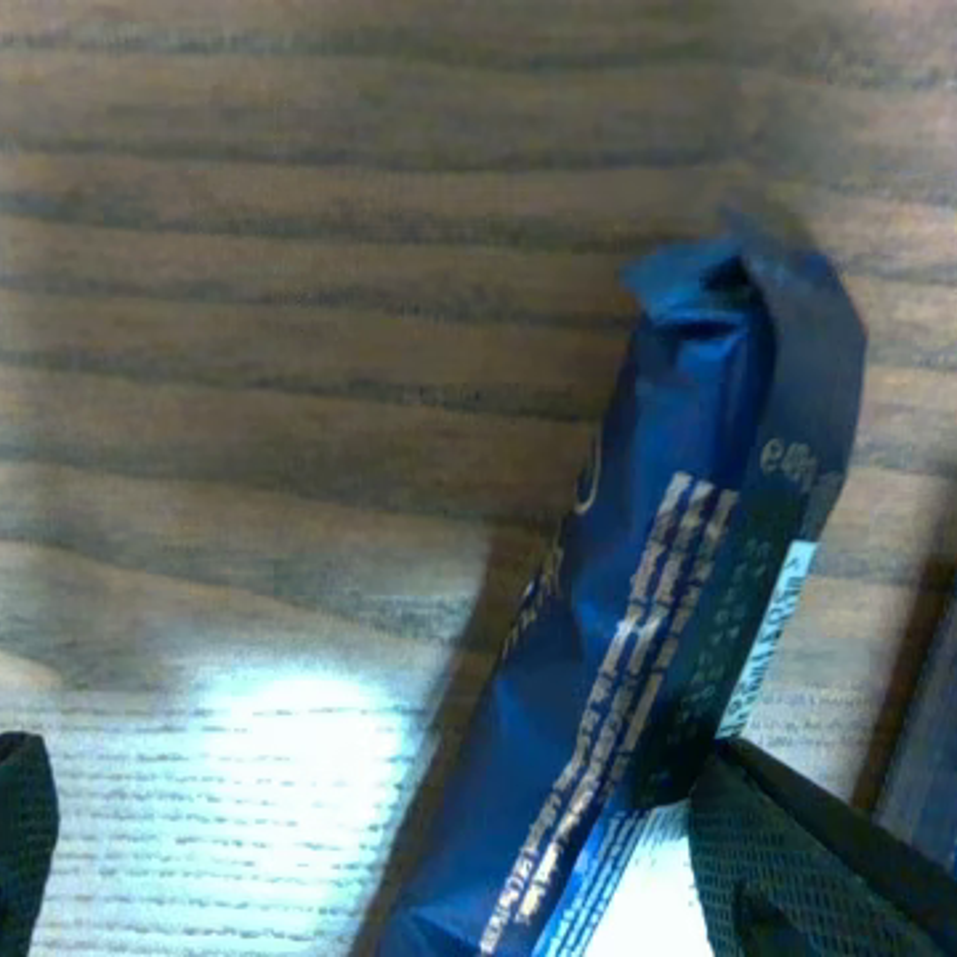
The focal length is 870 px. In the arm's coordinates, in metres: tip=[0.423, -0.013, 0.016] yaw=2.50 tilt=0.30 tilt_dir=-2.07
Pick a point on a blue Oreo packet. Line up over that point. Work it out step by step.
Blue Oreo packet: at (711, 482)
Where the gripper would land: (365, 690)
Error right in the image ≈ 0.036 m
Error up in the image ≈ 0.035 m
Image right, in the arm's axes = (cos(yaw), sin(yaw)) = (cos(2.50), sin(2.50)) = (-0.801, 0.598)
Image up, in the arm's axes = (-sin(yaw), cos(yaw)) = (-0.598, -0.801)
Move = error right × image right + error up × image up = 0.036 × (-0.801, 0.598) + 0.035 × (-0.598, -0.801) = (-0.050, -0.007) m
New position = tip + move = (0.423, -0.013) + (-0.050, -0.007) = (0.373, -0.020) m
Distance to move = √((-0.050)² + (-0.007)²) = 0.050 m
Lined up already (within 0.02 m)? 0.050 ≥ 0.02, so no
